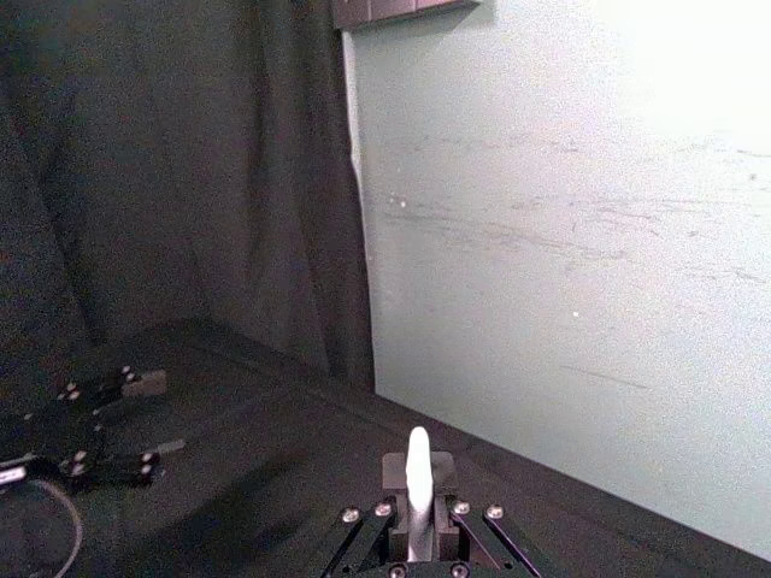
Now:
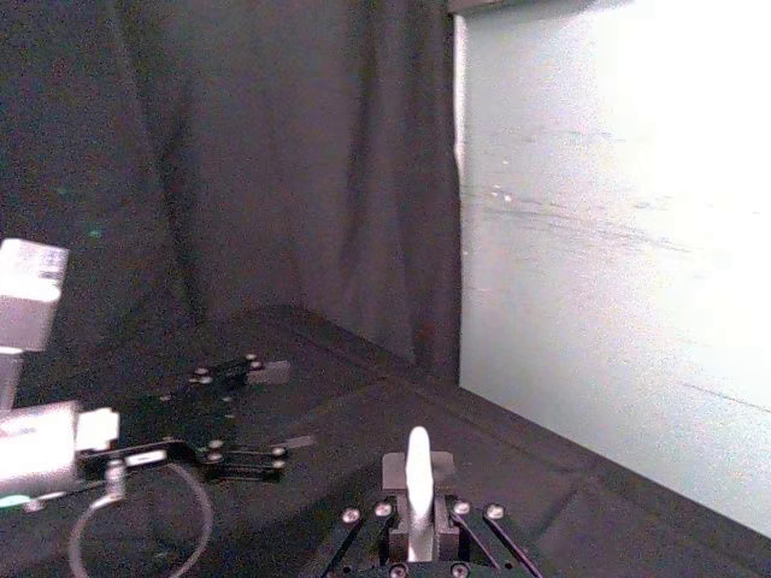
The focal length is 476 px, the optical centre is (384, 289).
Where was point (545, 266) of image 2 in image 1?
[441, 267]
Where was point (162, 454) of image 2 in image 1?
[21, 472]
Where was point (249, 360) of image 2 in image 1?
[125, 373]
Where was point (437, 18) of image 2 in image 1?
[326, 33]
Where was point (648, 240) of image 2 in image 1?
[526, 237]
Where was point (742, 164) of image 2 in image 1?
[593, 167]
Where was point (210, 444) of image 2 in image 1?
[74, 457]
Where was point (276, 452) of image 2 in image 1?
[145, 458]
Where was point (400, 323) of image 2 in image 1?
[311, 330]
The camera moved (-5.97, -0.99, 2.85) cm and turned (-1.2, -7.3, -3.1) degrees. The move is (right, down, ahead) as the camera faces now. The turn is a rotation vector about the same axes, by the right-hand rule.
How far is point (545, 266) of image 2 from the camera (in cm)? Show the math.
In image 1: (441, 267)
Lens distortion: small
With the camera's turn undone = (441, 267) rotated by (1.2, 7.3, 3.1) degrees = (505, 261)
Shift in x = 505 − 545 = -40 px
Pixels from centre = 505 − 384 = 121 px
Depth = (focal length × move right − pixels from centre × move ahead) ÷ shift = (476 × (-5.97) − 121 × 2.85) ÷ (-40) = (-2841.72 − 344.85) ÷ (-40) = -3186.57 ÷ (-40) = 79.7 cm
